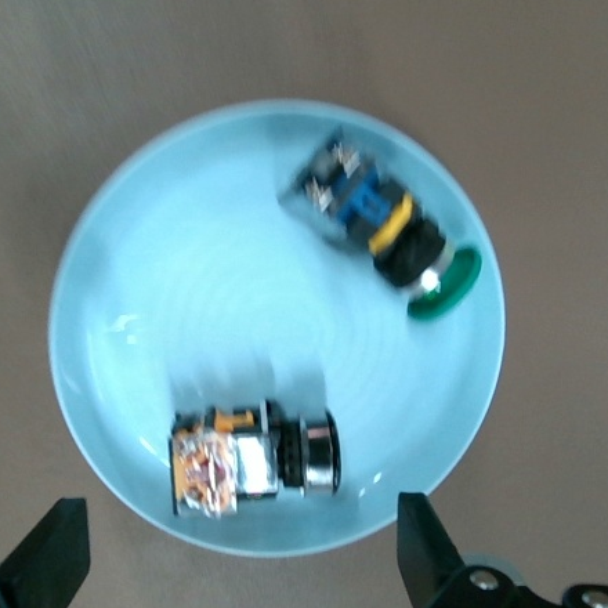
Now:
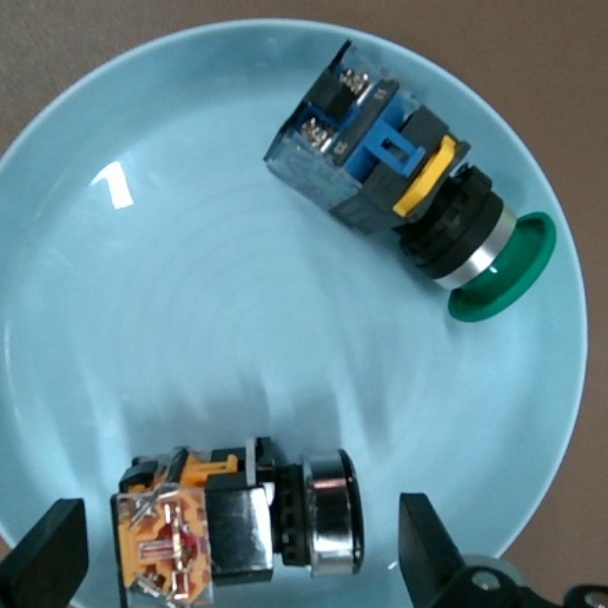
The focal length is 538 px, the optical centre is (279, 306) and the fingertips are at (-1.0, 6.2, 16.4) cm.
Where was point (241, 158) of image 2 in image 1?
[262, 197]
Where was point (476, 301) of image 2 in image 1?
[425, 306]
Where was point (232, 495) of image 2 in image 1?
[250, 440]
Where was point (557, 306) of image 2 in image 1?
[484, 311]
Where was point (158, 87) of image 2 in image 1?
[205, 148]
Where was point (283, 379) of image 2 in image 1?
[286, 358]
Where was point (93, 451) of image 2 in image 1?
[147, 406]
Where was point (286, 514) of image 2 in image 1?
[288, 453]
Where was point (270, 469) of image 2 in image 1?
[276, 422]
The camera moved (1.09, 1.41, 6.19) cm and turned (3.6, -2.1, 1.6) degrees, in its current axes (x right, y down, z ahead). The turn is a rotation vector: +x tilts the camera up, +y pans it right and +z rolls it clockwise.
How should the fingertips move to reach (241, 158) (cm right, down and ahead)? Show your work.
Same point in image 1: (262, 197)
Lens distortion: small
With the camera's turn undone = (262, 197) rotated by (-3.6, 2.1, -1.6) degrees = (279, 232)
Parallax in y = 232 - 158 = 74 px
Pixels from centre = 232 - 306 = -74 px
Depth = (focal length * move down - pixels from centre * move ahead) / parallax = (538 * 1.41 - (-74) * 6.19) / 74 = (758.58 - (-458.06)) / 74 = 1216.64 / 74 = 16.4 cm
Right of the camera = (x - centre x) * depth / focal length = (241 - 279) * 16.4 / 538 = -1.2 cm
Down from the camera = (y - centre y) * depth / focal length = (158 - 306) * 16.4 / 538 = -4.5 cm
From the fingertips = (right, down, depth) - fingertips = (-1.2, -4.5, 16.4) - (-1.0, 6.2, 16.4) = (-0.2, -10.7, 0.0) cm
Between the fingers? no
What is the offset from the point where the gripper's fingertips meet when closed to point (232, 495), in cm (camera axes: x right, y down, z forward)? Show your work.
Same point in image 1: (250, 440)
Lens distortion: small
With the camera's turn undone = (250, 440) rotated by (-3.6, 2.1, -1.6) degrees = (274, 477)
Parallax in x = 274 - 232 = 42 px
Pixels from centre = 274 - 279 = -5 px
Depth = (focal length * move right - pixels from centre * move ahead) / parallax = (538 * 1.09 - (-5) * 6.19) / 42 = (586.42 - (-30.95)) / 42 = 617.37 / 42 = 14.7 cm
Right of the camera = (x - centre x) * depth / focal length = (232 - 279) * 14.7 / 538 = -1.3 cm
Down from the camera = (y - centre y) * depth / focal length = (495 - 306) * 14.7 / 538 = 5.2 cm
From the fingertips = (right, down, depth) - fingertips = (-1.3, 5.2, 14.7) - (-1.0, 6.2, 16.4) = (-0.3, -1.0, -1.7) cm
Between the fingers? maybe
